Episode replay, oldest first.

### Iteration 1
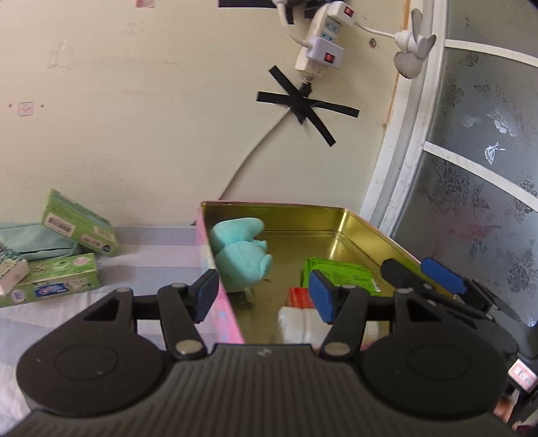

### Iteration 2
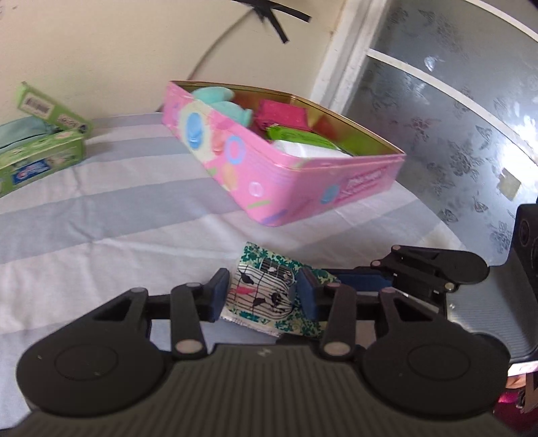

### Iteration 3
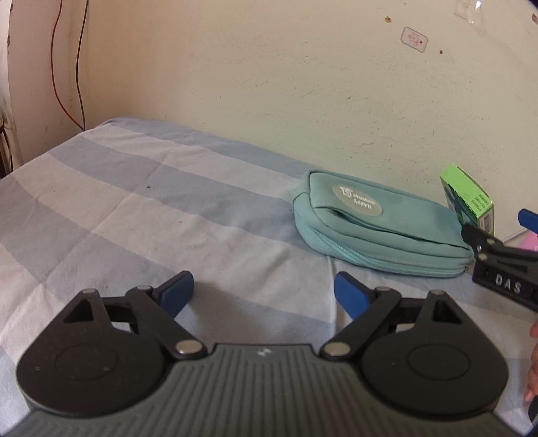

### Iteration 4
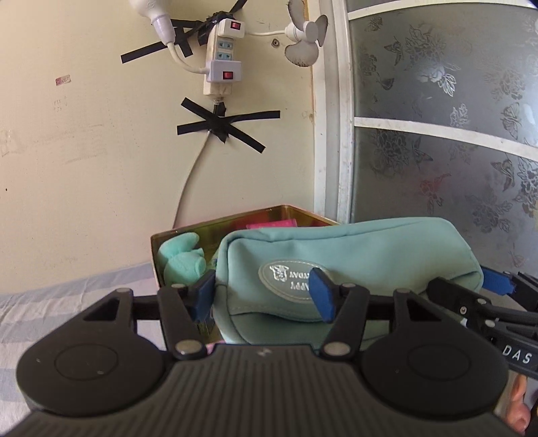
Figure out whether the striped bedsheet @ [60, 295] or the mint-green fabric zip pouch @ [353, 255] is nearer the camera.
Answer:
the mint-green fabric zip pouch
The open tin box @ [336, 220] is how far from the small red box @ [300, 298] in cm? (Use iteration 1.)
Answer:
26.6 centimeters
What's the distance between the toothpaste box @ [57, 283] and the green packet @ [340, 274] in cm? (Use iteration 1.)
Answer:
38.3 centimeters
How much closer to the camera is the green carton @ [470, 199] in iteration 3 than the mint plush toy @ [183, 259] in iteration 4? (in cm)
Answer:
16.6 centimeters
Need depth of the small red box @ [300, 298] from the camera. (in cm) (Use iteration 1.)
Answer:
29.7 centimeters
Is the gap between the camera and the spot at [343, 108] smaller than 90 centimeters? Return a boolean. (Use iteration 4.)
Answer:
true
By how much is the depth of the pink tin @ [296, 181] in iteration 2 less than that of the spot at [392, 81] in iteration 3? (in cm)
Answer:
3.9 centimeters
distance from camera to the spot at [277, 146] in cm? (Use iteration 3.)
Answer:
34.4 centimeters
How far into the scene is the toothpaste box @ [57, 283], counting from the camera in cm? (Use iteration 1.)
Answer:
21.9 centimeters
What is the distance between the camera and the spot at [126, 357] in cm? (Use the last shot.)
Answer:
5.2 centimeters
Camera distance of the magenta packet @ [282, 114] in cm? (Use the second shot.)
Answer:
45.8 centimeters
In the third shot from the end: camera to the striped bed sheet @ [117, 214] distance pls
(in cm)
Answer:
18.8 centimeters
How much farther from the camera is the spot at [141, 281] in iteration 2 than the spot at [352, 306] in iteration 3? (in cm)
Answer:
3.9 centimeters
